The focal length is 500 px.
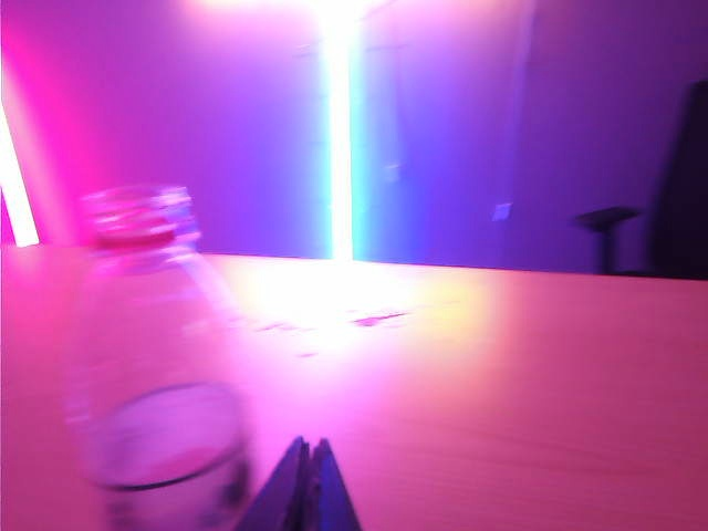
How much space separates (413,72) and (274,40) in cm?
50.5

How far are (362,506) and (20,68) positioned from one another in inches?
97.02

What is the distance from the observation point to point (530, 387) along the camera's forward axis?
1.457 feet

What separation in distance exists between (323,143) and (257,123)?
26.9cm

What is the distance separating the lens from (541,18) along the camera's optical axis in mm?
1546

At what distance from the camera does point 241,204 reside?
80.13 inches

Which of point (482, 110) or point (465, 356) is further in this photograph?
point (482, 110)

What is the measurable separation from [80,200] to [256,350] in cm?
211.0

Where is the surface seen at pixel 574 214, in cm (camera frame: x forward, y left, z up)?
(169.3, -71.8, 16.7)

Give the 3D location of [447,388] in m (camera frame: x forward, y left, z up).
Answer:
(0.446, -0.077, -0.111)

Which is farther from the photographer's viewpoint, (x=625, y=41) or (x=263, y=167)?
(x=263, y=167)

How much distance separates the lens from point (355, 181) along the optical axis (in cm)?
187.4

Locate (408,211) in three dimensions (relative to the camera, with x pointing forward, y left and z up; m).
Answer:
(1.859, -0.179, 0.193)

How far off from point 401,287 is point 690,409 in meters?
0.34

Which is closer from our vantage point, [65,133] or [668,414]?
[668,414]

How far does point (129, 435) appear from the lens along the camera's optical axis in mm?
226

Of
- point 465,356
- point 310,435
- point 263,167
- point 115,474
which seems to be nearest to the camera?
point 115,474

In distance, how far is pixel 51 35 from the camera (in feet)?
6.57

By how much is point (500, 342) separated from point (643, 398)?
5.36 inches

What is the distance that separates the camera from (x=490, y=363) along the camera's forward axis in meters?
0.48

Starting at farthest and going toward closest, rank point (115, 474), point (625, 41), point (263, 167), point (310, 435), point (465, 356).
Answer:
point (263, 167)
point (625, 41)
point (465, 356)
point (310, 435)
point (115, 474)

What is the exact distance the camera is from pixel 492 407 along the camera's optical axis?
1.379ft

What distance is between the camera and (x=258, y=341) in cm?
53.8
